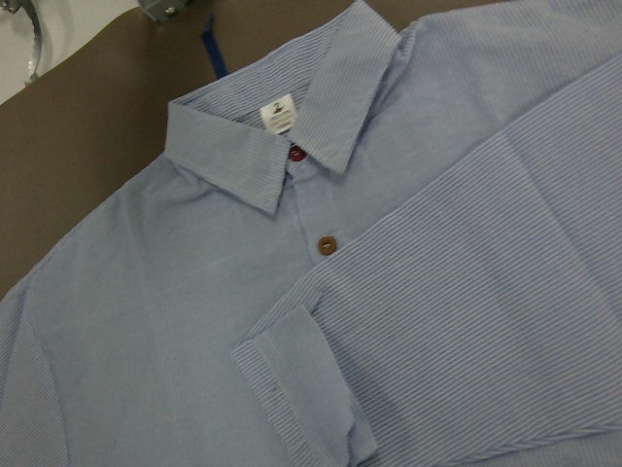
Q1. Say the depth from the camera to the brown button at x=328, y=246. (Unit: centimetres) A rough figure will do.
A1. approx. 31 cm

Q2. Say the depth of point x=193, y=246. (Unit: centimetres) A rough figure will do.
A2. approx. 34 cm

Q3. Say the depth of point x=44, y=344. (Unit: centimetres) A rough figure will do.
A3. approx. 37 cm

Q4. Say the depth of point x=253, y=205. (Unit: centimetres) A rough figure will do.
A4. approx. 33 cm

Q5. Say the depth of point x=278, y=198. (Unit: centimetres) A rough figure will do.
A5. approx. 32 cm

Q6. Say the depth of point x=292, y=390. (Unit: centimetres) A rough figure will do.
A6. approx. 30 cm

